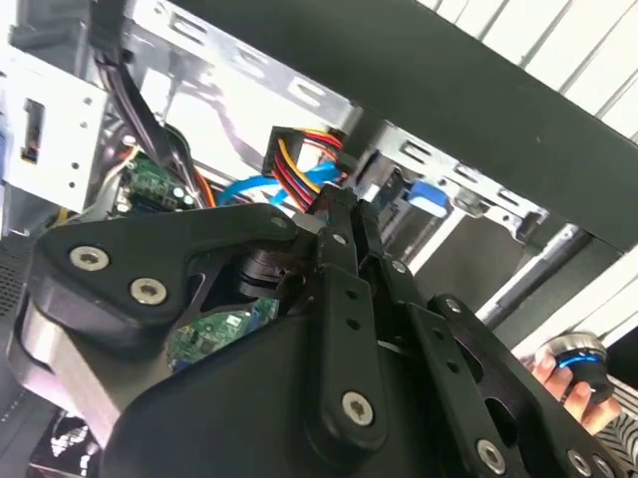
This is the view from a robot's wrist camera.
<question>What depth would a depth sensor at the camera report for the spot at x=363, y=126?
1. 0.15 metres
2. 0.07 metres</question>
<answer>1. 0.15 metres</answer>
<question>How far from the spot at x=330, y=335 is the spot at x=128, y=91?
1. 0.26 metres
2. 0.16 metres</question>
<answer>2. 0.16 metres</answer>
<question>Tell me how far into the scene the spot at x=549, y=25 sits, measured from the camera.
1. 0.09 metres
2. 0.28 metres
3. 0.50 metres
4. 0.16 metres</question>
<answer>2. 0.28 metres</answer>
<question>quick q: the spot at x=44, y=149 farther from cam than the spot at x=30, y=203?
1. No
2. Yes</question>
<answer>1. No</answer>
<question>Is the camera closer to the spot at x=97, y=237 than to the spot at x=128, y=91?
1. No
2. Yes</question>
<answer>2. Yes</answer>
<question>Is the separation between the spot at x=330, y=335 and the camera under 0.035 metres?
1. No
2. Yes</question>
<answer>1. No</answer>
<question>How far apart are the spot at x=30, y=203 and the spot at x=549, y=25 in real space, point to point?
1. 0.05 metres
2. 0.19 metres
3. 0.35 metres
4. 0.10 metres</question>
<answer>3. 0.35 metres</answer>
